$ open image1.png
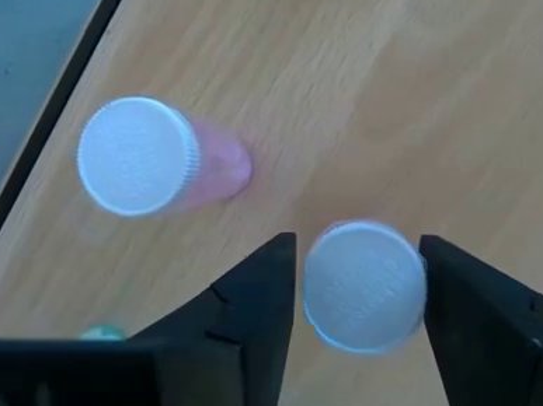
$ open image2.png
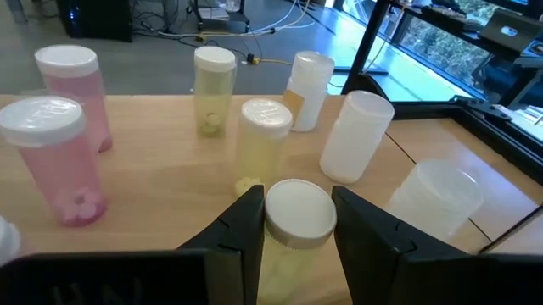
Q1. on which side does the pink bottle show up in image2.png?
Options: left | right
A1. left

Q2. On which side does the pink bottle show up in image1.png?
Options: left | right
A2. right

